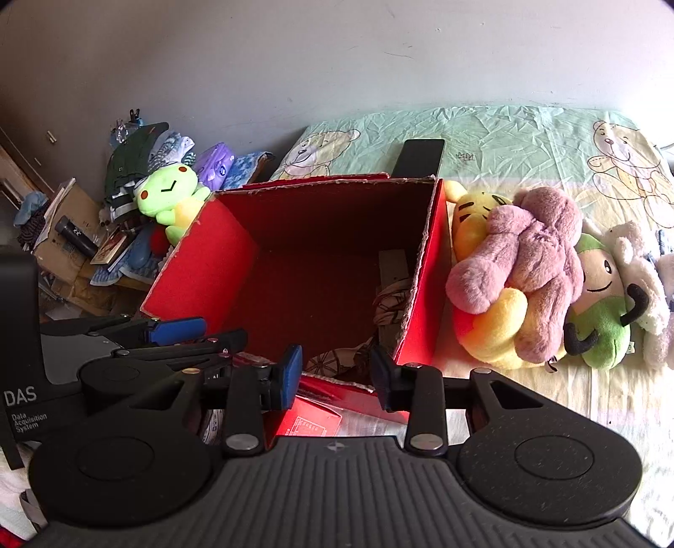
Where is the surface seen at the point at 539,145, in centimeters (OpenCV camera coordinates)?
(33.5, -21.2, 41.2)

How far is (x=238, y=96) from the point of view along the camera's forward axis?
69.5 centimetres

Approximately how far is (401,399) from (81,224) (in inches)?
54.59

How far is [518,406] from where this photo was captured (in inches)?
2.74

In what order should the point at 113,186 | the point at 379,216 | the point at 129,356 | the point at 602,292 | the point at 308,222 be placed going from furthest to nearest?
the point at 113,186, the point at 308,222, the point at 379,216, the point at 602,292, the point at 129,356

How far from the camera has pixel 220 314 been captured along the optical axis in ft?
1.390

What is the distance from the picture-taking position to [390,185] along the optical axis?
0.933 feet

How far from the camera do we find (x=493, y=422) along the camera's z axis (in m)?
0.059

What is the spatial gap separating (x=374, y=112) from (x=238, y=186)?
34.8 centimetres

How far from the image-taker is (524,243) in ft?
0.691

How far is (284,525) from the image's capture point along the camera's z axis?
3.6 centimetres

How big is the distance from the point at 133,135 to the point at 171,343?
0.777 m

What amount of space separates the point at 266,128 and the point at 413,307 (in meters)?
0.744

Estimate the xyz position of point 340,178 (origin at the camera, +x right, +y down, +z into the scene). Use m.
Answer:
(0.002, -0.095, 0.307)

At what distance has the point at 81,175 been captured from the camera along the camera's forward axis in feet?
4.198

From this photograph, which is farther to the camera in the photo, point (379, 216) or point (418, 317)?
point (379, 216)

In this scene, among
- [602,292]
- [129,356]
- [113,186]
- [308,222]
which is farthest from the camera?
[113,186]

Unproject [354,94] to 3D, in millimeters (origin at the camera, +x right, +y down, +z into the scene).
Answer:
(37, -393, 614)

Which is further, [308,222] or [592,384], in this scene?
[308,222]

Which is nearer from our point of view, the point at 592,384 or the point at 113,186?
the point at 592,384

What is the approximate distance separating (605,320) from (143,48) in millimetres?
1096

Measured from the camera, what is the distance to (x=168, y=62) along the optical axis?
2.045 ft

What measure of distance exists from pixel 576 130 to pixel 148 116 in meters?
1.164
